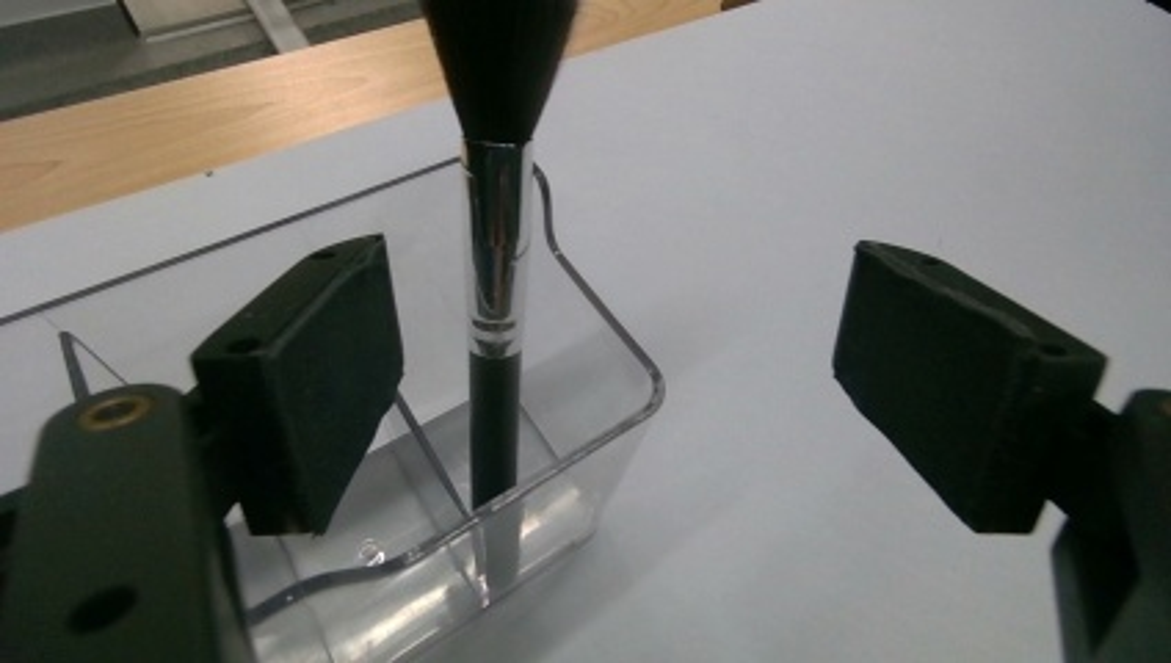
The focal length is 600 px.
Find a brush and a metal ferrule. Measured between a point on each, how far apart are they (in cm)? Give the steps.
Brush: pixel (498, 37), depth ~ 9.4 cm
Metal ferrule: pixel (498, 161), depth ~ 10.9 cm
Offset across the image ~ 1.5 cm
Depth offset = 10.9 - 9.4 = 1.5 cm
Total distance = sqrt(offset across the image**2 + depth offset**2) = sqrt(1.5**2 + 1.5**2) = 2.1 cm
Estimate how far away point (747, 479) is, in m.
0.20
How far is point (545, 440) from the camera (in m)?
0.19
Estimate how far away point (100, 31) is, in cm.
128.7
